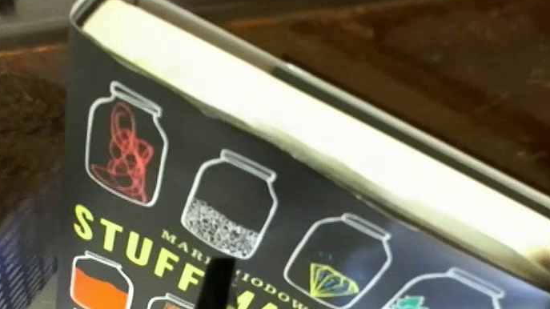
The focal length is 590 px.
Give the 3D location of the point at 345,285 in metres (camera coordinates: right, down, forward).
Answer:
(0.021, 0.039, 0.171)

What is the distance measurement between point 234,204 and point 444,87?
67mm

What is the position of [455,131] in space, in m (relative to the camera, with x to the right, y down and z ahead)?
(0.050, -0.006, 0.165)

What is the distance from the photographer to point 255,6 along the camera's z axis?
0.552 feet

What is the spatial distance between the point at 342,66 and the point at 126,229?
9.1 cm

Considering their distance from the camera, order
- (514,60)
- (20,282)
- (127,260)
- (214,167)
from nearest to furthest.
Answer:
(514,60) < (214,167) < (127,260) < (20,282)

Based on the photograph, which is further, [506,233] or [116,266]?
[116,266]

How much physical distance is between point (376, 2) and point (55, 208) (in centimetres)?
17.6

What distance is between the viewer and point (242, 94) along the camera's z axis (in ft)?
0.53

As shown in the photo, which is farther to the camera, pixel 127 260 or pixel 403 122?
pixel 127 260

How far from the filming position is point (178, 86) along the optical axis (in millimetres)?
159

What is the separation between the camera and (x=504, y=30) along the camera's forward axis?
142 millimetres

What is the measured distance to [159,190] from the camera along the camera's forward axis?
0.593 feet

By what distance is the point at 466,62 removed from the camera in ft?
0.49

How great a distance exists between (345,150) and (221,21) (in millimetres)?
53

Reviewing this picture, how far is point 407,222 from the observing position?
0.491ft

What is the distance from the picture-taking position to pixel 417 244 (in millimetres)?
151

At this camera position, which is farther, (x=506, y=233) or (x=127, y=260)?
(x=127, y=260)

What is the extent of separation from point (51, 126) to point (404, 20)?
139mm

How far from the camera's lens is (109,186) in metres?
0.19

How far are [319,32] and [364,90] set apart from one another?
0.81 inches

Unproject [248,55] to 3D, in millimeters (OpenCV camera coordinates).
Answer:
(-7, -27, 165)

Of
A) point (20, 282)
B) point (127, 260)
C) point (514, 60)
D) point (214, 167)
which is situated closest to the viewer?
point (514, 60)
